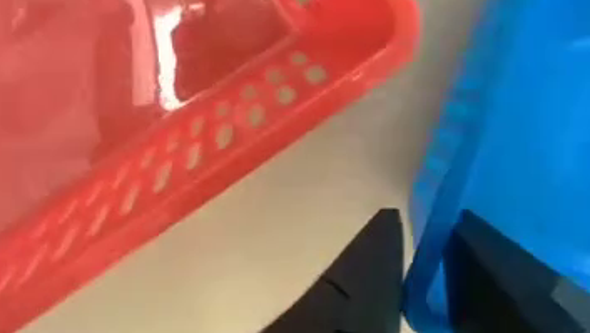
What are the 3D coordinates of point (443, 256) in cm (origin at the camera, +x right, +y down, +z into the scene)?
(2.7, 1.6, 9.5)

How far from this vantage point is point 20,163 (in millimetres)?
152

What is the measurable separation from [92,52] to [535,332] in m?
0.128

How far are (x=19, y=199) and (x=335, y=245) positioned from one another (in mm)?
84

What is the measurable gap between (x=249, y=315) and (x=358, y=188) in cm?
4.8

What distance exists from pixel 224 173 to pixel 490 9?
9.4cm

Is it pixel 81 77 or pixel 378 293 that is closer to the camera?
pixel 378 293

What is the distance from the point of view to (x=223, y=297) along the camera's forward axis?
0.162 metres

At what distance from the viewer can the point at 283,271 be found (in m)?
0.161

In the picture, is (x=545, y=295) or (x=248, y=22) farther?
(x=248, y=22)

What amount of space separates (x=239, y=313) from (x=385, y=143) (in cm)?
6.5

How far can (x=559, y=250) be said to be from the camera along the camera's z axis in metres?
0.160

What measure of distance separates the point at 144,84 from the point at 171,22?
0.058 ft

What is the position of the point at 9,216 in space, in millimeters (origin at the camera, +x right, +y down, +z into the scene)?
(-73, 13, 155)

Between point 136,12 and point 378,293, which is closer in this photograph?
point 378,293

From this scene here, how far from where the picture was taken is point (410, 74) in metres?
0.153

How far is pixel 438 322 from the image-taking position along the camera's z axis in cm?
9.6

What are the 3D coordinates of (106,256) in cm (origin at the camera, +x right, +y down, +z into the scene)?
(-3.4, 1.6, 10.6)

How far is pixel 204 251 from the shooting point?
160 millimetres

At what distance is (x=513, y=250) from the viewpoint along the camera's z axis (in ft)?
0.268

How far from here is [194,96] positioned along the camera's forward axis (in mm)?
150
